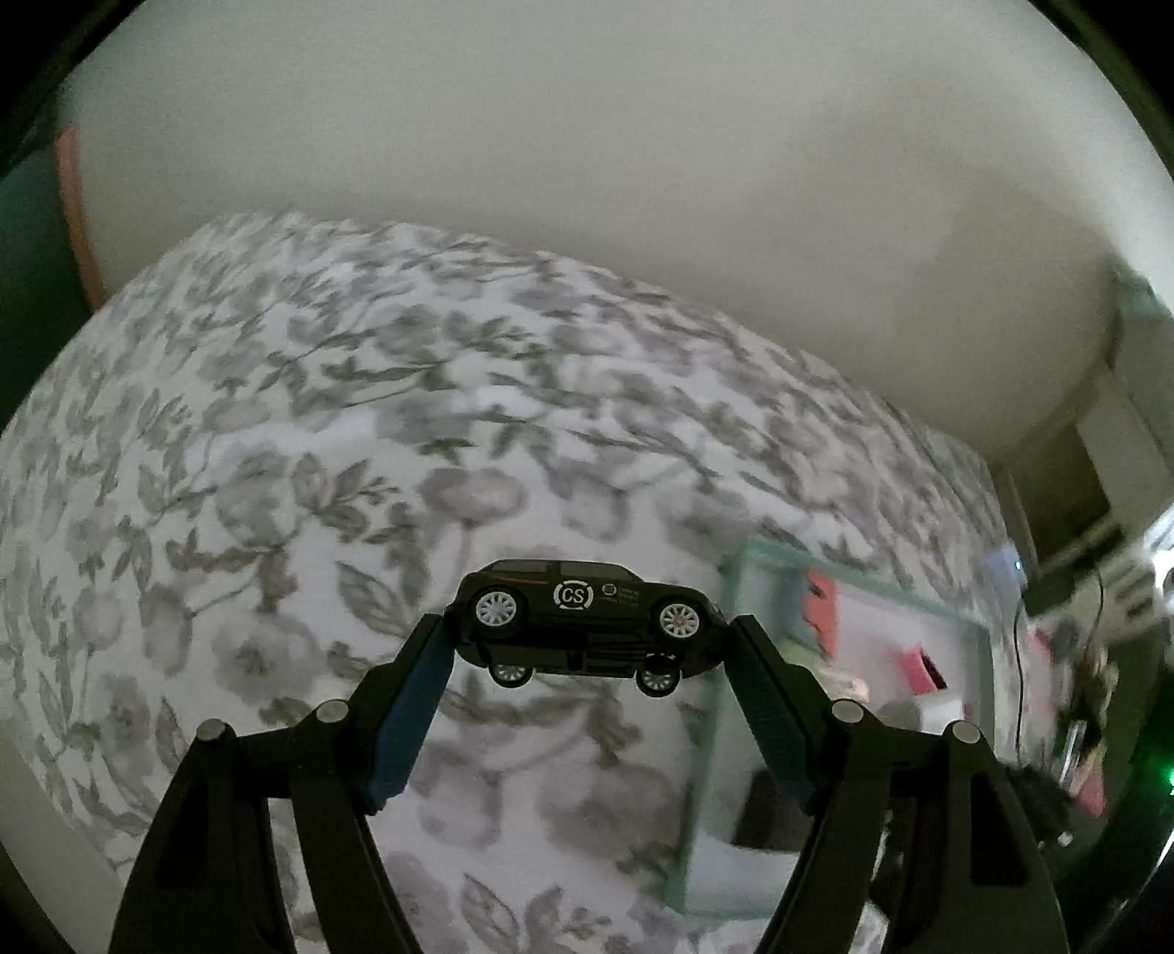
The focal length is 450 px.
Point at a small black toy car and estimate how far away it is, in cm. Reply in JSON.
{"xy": [519, 617], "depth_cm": 10.4}
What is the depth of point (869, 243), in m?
0.378
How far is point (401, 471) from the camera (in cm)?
27.7
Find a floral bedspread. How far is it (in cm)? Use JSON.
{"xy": [275, 452], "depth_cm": 25.7}
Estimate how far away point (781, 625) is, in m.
0.249
